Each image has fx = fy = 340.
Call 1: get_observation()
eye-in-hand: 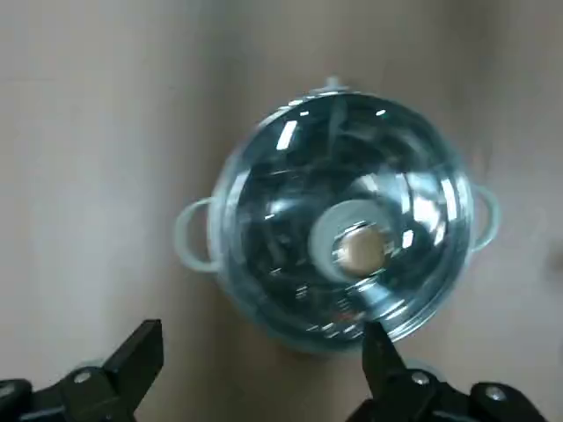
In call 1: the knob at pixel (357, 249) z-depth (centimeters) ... 24.3
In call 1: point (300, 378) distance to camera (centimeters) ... 47.6
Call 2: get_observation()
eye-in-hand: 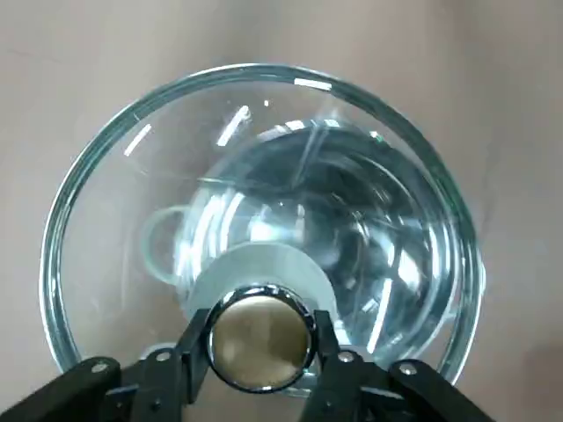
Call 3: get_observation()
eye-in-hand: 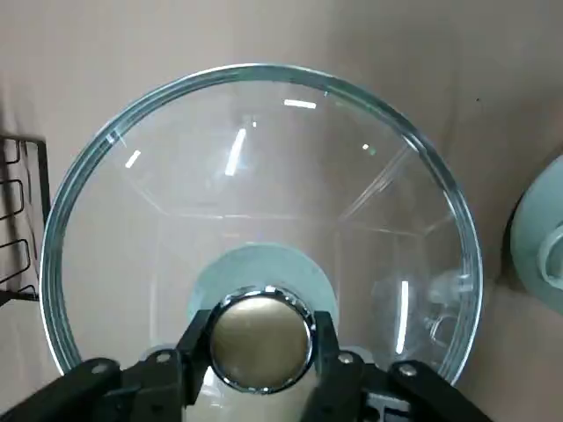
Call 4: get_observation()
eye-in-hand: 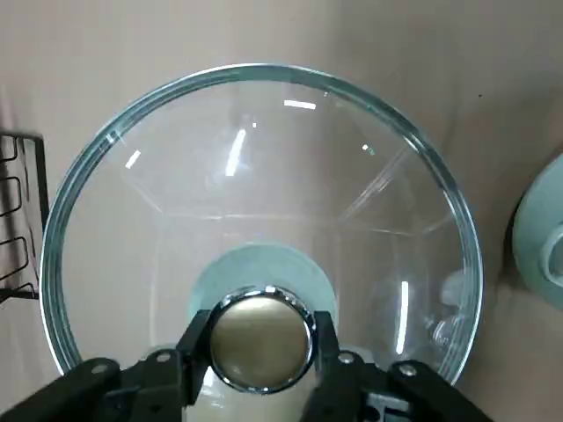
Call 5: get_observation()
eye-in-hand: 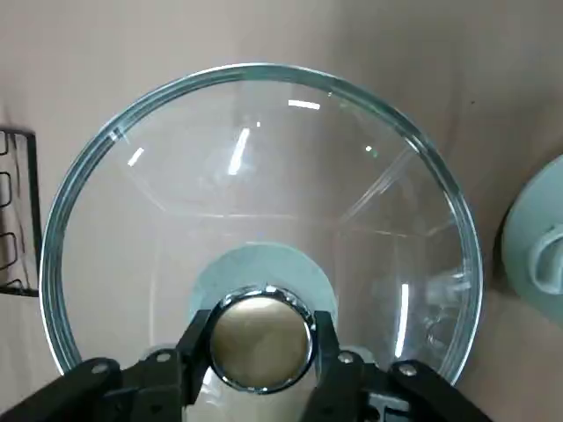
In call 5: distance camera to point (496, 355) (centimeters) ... 51.3
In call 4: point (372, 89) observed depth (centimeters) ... 40.6
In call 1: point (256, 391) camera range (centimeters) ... 47.4
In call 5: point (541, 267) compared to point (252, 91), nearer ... point (252, 91)
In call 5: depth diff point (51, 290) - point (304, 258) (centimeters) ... 2.6
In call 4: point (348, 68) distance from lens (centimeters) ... 39.8
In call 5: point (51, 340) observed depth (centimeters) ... 18.1
